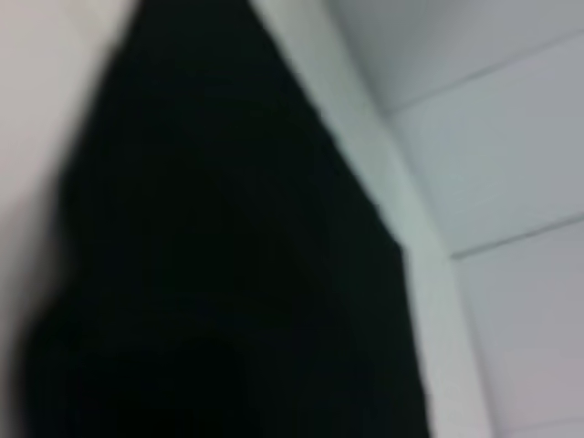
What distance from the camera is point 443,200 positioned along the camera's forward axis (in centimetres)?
106.6

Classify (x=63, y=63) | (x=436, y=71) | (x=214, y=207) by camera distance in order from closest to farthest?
(x=63, y=63) → (x=214, y=207) → (x=436, y=71)

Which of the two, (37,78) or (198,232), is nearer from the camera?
(37,78)

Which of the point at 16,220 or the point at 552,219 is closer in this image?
the point at 16,220

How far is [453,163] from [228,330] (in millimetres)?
813

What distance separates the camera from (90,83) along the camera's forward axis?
260mm

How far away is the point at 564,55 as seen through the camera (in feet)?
2.854

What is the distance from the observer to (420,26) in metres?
0.848

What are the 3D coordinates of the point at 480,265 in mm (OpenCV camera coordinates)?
(385, 85, 1107)

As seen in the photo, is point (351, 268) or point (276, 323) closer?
point (276, 323)

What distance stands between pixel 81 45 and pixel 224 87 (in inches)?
5.60

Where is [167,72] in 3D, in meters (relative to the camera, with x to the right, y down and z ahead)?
(-0.069, -0.088, 0.327)

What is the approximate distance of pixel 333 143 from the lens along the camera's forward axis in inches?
23.67

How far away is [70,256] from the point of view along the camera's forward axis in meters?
0.213

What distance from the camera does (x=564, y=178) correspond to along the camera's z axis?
1007 millimetres

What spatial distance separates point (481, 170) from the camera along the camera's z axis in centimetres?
101.6

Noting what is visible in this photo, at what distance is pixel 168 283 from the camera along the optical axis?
26.0cm

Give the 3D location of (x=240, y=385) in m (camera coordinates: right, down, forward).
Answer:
(-0.023, 0.084, 0.286)

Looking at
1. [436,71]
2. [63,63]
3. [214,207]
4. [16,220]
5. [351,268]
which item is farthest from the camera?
[436,71]

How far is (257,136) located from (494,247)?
82.8cm

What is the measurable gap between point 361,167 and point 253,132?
0.969ft

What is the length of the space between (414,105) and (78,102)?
777mm

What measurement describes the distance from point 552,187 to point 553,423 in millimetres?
411
